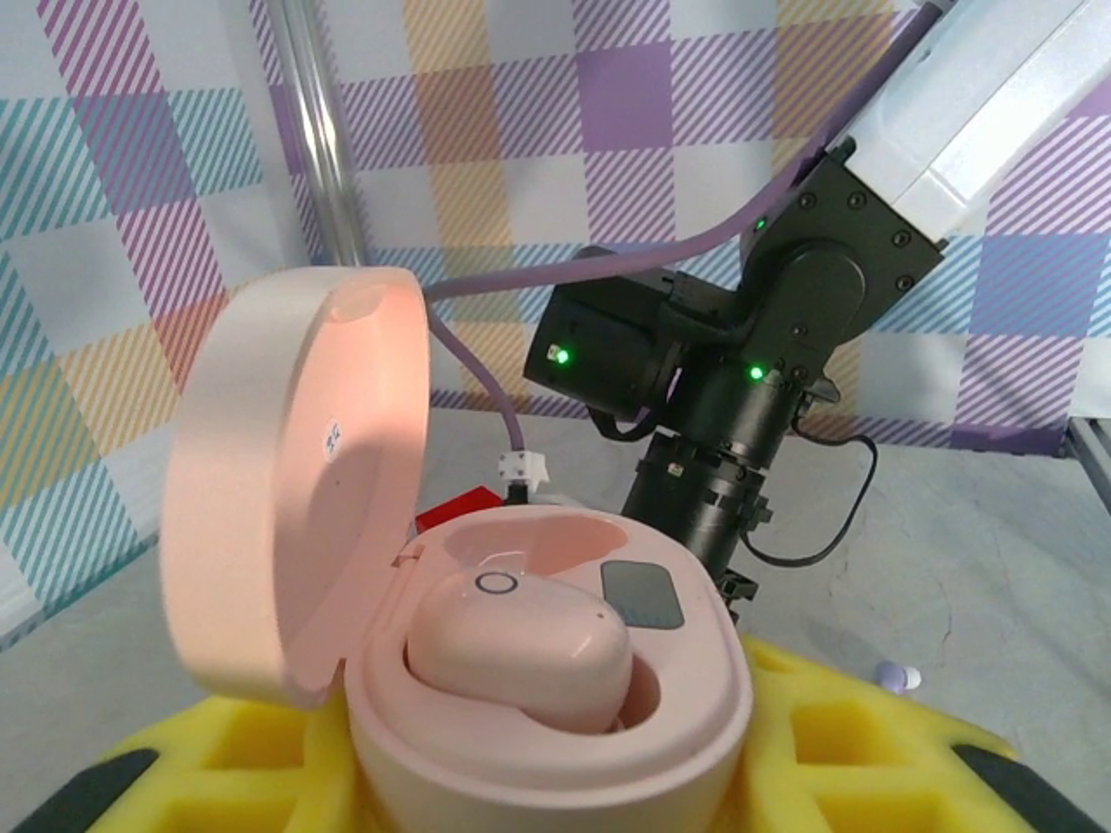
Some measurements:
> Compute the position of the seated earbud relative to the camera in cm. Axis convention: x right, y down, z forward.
(-0.2, 1.9, 6.0)
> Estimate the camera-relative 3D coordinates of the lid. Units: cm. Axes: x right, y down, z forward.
(-2.0, 0.2, 4.7)
